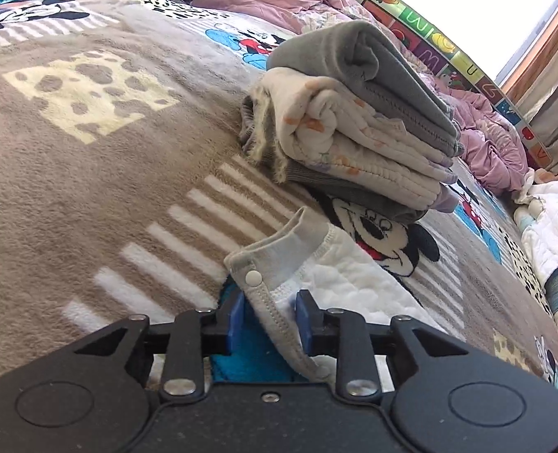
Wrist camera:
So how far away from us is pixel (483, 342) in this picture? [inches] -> 11.1 in
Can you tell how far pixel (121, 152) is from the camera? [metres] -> 0.186 m
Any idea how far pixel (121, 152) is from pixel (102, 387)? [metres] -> 0.173 m
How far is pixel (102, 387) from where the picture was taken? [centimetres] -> 5.3 cm
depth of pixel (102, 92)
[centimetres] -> 21.8 cm
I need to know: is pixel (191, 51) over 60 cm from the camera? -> No
